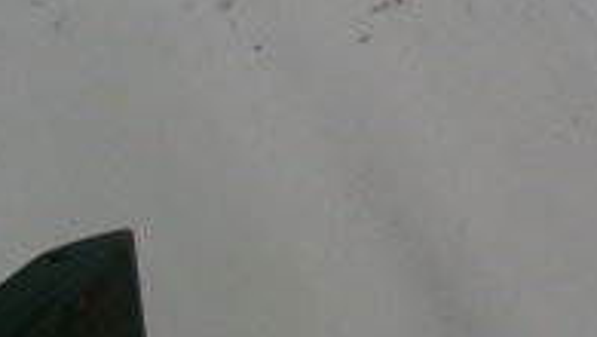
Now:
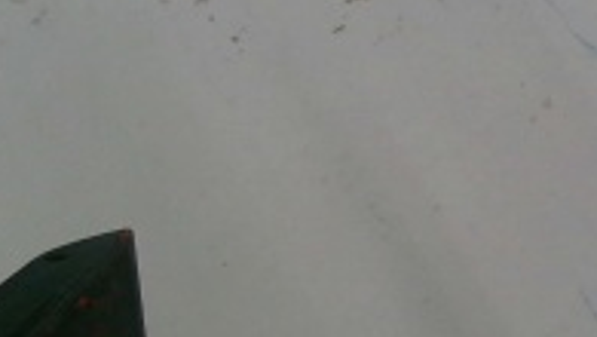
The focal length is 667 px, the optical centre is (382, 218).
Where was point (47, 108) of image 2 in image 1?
[66, 114]
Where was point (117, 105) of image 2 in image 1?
[138, 113]
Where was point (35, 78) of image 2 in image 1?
[54, 83]
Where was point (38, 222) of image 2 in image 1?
[56, 230]
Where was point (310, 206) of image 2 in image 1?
[332, 220]
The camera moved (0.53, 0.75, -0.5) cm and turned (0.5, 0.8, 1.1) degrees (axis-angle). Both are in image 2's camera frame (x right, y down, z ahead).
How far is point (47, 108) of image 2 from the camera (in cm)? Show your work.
Match in image 1: (66, 114)
Lens distortion: small
Corrected for the turn = (66, 114) rotated by (-0.5, -0.8, -1.1) degrees = (53, 125)
Disparity in y = 125 - 108 = 17 px
Pixels from centre = 125 - 218 = -93 px
Depth = (focal length · move down - pixels from centre · move ahead) / disparity = (667 · 0.75 - (-93) · (-0.5)) / 17 = (500.25 - 46.5) / 17 = 453.75 / 17 = 26.7 cm
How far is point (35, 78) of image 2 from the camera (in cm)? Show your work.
Match in image 1: (54, 83)
Lens distortion: small
Corrected for the turn = (54, 83) rotated by (-0.5, -0.8, -1.1) degrees = (40, 95)
Disparity in y = 95 - 78 = 17 px
Pixels from centre = 95 - 218 = -123 px
Depth = (focal length · move down - pixels from centre · move ahead) / disparity = (667 · 0.75 - (-123) · (-0.5)) / 17 = (500.25 - 61.5) / 17 = 438.75 / 17 = 25.8 cm
